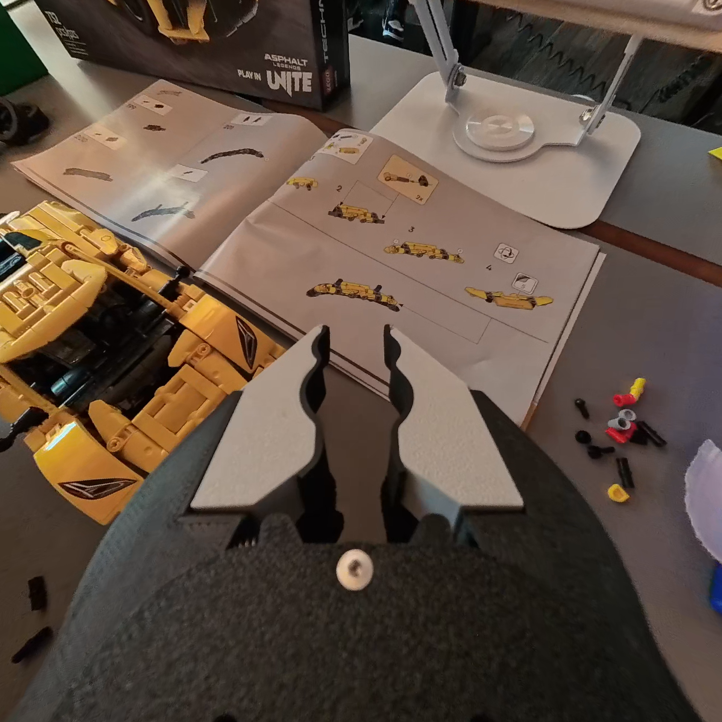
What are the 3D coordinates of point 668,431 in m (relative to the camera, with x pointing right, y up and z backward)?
(0.185, -0.042, -0.182)

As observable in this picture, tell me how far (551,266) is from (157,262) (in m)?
0.325

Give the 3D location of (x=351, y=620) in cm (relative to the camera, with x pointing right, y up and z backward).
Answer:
(-0.1, -3.8, -4.4)

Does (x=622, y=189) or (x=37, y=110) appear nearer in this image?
(x=622, y=189)

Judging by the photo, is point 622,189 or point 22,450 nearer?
point 22,450

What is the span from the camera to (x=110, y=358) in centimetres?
17.7

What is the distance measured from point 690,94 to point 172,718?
2173 millimetres

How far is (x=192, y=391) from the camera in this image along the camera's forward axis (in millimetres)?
168

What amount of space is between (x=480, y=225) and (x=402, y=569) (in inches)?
10.37

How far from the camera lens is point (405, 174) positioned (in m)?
0.258

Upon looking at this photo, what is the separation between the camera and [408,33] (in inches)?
62.79

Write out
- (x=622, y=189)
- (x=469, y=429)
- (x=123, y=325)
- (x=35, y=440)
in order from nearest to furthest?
1. (x=469, y=429)
2. (x=35, y=440)
3. (x=123, y=325)
4. (x=622, y=189)

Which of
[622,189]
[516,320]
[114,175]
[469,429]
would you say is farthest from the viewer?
[114,175]

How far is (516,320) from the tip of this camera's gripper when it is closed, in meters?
0.131

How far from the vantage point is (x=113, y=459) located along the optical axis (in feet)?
0.488

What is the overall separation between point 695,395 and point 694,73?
5.151 ft

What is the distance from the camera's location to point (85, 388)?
0.169 m

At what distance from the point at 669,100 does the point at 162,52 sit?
6.261ft

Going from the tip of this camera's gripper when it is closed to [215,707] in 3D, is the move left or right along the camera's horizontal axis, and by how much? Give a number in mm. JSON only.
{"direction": "left", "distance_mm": 17}

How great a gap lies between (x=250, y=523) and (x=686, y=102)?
2102mm

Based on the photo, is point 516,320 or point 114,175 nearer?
point 516,320

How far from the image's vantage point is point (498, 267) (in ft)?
0.772

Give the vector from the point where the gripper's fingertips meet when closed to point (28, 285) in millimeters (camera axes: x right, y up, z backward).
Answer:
(-187, 27, -19)

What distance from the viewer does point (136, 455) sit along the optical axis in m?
0.155

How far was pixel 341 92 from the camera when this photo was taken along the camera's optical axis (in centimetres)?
34.4

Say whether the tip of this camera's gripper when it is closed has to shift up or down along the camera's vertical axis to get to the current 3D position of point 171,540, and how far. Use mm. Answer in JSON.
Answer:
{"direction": "down", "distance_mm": 49}

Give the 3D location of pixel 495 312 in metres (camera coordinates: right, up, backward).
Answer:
(0.098, 0.035, -0.221)
